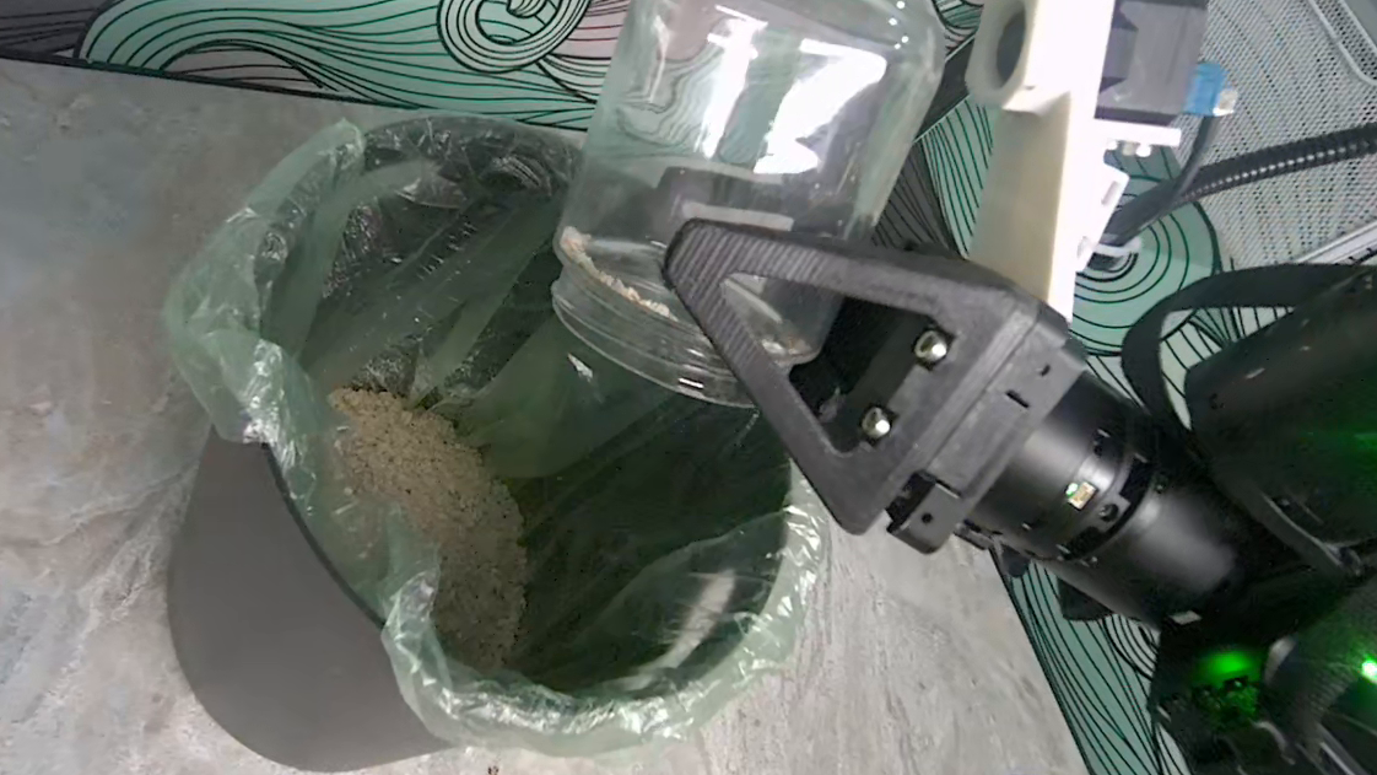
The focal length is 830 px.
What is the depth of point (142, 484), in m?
0.424
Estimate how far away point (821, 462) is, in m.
0.205
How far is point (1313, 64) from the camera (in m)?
0.556
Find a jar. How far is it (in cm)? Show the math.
Location: (776, 65)
Endpoints: (594, 112), (877, 216)
Size in pixels = √((877 - 594)² + (216 - 112)²) = 302 px
Actual size ≈ 7.9 cm
Distance = focal length · actual size / size in pixels = 830 · 7.9 / 302 = 21.7 cm
